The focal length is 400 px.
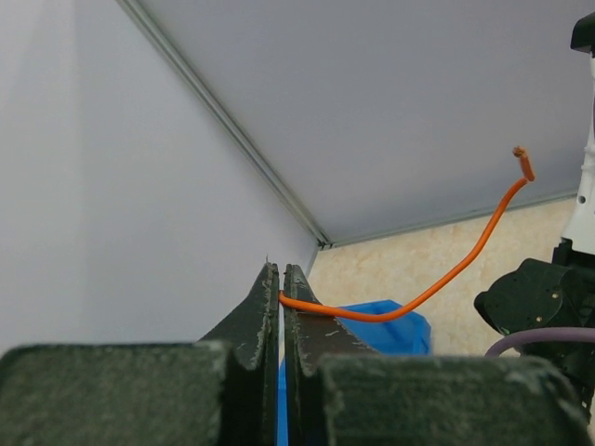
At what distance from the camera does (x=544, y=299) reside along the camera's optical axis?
0.310 meters

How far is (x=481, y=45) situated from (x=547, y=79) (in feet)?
0.424

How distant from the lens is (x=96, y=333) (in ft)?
2.196

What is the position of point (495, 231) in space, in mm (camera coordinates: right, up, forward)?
(396, -18, 819)

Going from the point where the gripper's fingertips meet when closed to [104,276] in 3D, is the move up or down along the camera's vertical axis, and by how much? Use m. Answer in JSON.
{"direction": "down", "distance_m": 0.076}

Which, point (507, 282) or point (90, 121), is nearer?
point (507, 282)

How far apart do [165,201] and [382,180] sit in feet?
1.661

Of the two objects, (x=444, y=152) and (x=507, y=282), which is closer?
(x=507, y=282)

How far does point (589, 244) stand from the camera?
35.7 cm

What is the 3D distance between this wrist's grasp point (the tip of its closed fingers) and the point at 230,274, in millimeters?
791

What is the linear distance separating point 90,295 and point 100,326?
56 millimetres

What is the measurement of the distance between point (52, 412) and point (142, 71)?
3.091 feet

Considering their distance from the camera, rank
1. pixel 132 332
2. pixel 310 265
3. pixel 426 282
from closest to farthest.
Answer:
pixel 132 332, pixel 426 282, pixel 310 265

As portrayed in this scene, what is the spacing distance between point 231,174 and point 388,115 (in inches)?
15.51

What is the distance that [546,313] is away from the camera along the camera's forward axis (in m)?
0.302

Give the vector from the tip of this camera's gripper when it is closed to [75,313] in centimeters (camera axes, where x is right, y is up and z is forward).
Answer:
(-36.3, -13.1, 50.0)

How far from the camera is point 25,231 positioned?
2.025 feet

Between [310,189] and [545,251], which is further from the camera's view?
[310,189]

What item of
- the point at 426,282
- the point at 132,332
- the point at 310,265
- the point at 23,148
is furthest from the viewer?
the point at 310,265

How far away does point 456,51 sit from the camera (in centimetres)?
72.5

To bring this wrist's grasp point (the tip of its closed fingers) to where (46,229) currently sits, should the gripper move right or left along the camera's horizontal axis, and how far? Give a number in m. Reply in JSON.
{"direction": "left", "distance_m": 0.409}

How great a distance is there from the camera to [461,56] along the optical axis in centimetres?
72.7

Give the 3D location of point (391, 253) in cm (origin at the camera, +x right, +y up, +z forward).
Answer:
(22.2, -7.1, 95.8)

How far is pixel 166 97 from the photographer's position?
0.886 m

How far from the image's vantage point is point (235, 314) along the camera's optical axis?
0.316 feet

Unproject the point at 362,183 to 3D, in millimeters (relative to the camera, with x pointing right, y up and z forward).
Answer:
(160, 99, 1009)

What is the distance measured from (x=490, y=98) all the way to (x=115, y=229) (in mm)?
742
